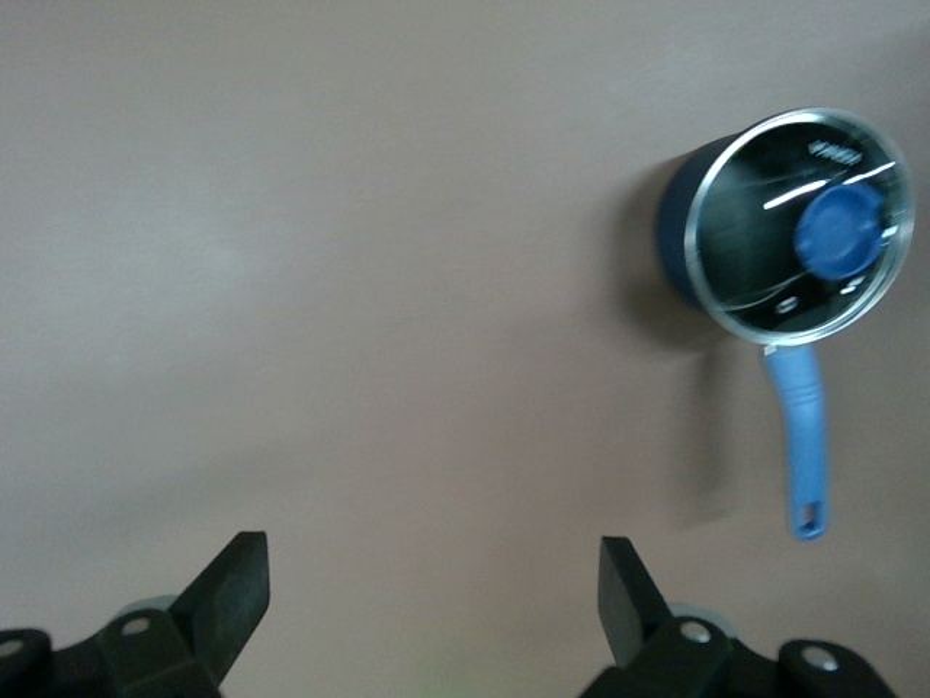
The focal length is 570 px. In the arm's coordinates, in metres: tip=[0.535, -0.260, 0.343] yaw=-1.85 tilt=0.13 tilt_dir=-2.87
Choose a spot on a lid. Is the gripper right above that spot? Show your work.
Lid: at (824, 199)
Where the gripper would land: (431, 348)
Offset right in the image: about 0.265 m
Offset up in the image: about 0.117 m
Image right, in the arm's axes = (cos(yaw), sin(yaw)) = (cos(-1.85), sin(-1.85)) = (-0.276, -0.961)
Image up, in the arm's axes = (-sin(yaw), cos(yaw)) = (0.961, -0.276)
Move = offset right * image right + offset up * image up = 0.265 * (-0.276, -0.961) + 0.117 * (0.961, -0.276) = (0.039, -0.287) m
Target = tip + move = (0.535, -0.260) + (0.039, -0.287) = (0.574, -0.547) m
Distance to move = sqrt(0.039^2 + (-0.287)^2) = 0.290 m
Lined up (within 0.02 m)? 0.290 >= 0.02, so no
